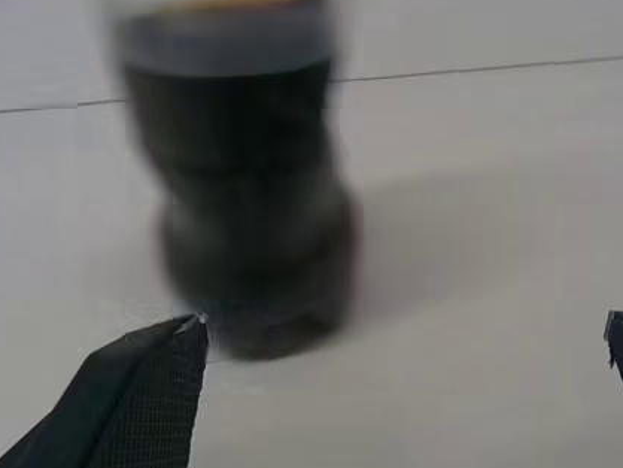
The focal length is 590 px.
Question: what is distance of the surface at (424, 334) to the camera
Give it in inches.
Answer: approximately 6.6 in

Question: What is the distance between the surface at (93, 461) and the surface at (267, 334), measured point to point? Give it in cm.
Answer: approximately 10.7 cm

